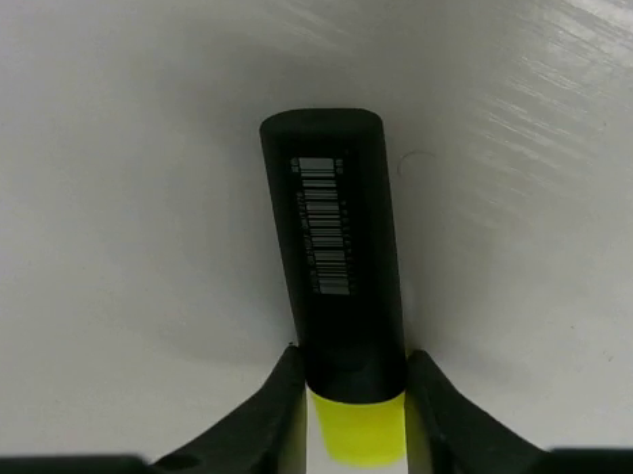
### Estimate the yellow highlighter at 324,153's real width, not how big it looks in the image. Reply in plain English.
I'd say 2.5 centimetres.

